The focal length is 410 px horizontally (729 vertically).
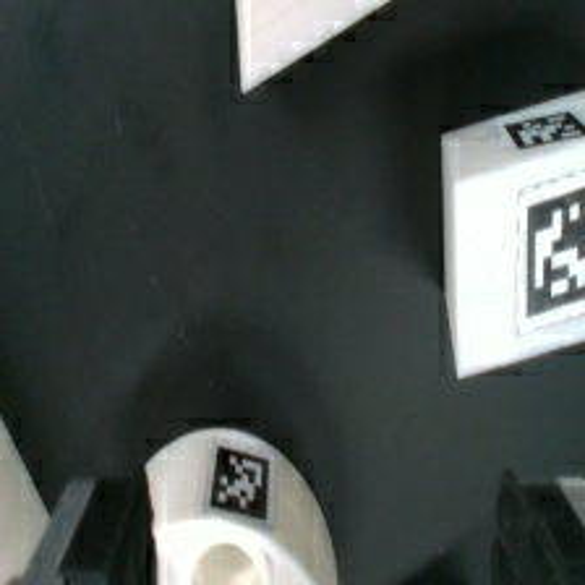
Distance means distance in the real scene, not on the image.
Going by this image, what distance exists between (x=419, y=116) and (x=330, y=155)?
0.104 ft

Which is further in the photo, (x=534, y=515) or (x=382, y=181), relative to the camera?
(x=382, y=181)

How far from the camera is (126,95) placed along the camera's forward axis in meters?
0.14

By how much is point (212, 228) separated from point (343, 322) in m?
0.05

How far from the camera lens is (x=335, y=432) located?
169 millimetres

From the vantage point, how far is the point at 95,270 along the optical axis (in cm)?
15.0

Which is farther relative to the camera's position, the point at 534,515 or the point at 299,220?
the point at 299,220

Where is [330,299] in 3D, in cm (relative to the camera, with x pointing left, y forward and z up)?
(-1.3, 15.7, -0.2)

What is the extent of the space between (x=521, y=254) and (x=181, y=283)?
113mm

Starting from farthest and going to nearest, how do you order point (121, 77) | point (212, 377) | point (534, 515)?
point (212, 377)
point (121, 77)
point (534, 515)

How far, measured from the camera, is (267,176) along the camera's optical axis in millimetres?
146

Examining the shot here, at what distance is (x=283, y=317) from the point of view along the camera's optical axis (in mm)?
158

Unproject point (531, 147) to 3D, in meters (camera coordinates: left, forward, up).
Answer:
(-0.068, 0.120, 0.023)

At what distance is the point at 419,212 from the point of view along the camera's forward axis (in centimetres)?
15.1

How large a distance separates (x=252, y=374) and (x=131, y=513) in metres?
0.09

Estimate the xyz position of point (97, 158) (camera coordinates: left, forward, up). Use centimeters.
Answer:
(6.8, 14.2, 2.5)

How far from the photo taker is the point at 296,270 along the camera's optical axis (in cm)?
15.4

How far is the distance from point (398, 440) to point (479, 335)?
0.06 metres

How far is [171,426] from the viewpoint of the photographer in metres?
0.17

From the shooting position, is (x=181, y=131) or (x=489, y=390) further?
(x=489, y=390)

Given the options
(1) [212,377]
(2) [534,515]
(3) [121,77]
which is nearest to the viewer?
(2) [534,515]

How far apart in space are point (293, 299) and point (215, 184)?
0.04 m

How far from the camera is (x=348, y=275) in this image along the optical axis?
15.5 centimetres
